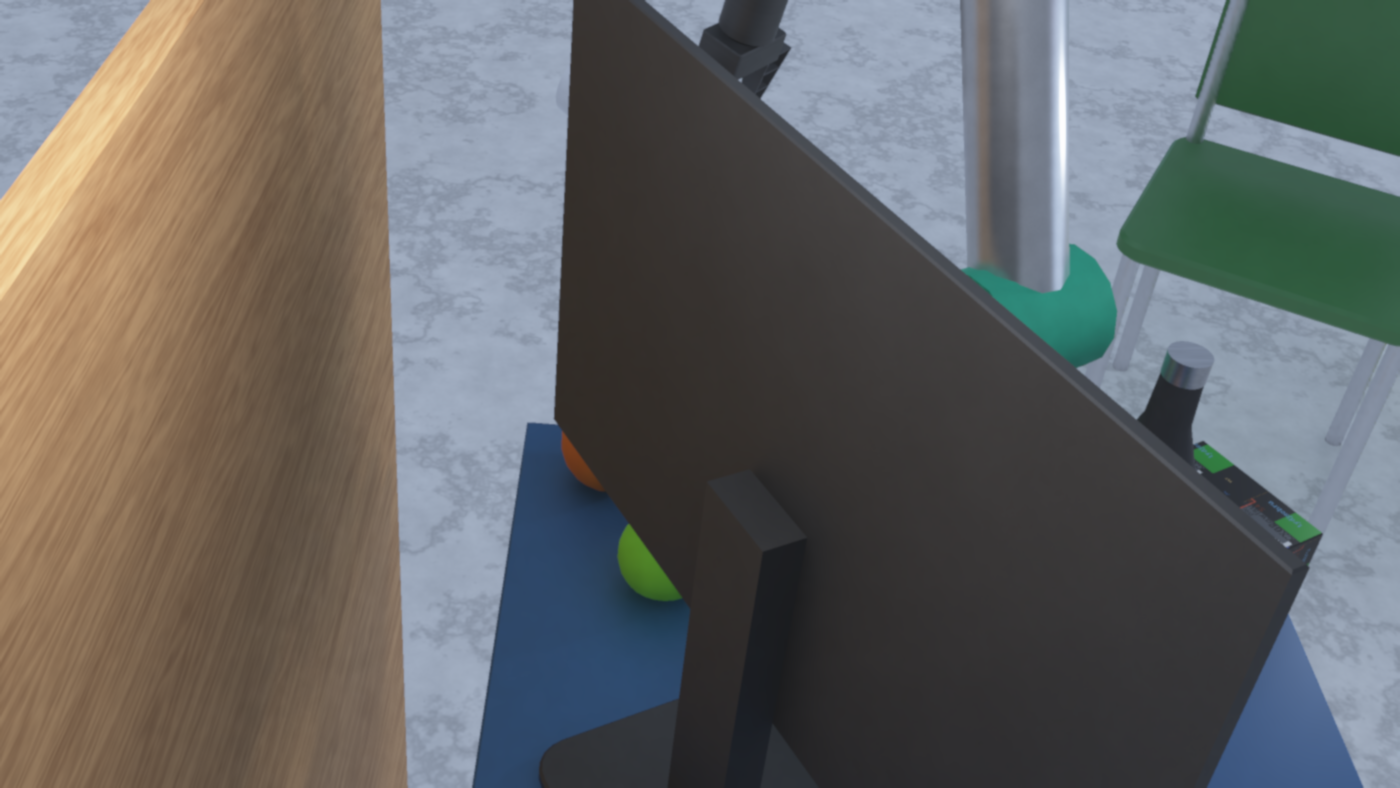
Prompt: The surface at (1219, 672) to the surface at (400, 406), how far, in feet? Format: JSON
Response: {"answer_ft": 6.7}

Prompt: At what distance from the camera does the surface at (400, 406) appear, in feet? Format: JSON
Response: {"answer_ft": 8.0}

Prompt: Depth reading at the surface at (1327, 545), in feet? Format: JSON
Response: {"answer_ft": 7.8}

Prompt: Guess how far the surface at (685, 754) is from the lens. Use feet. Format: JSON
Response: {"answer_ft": 2.8}

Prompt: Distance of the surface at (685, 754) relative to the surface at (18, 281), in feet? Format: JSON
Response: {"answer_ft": 1.7}

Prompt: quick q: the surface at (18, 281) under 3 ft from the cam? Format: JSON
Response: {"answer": true}

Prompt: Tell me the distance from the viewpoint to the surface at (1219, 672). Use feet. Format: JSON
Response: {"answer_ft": 1.6}

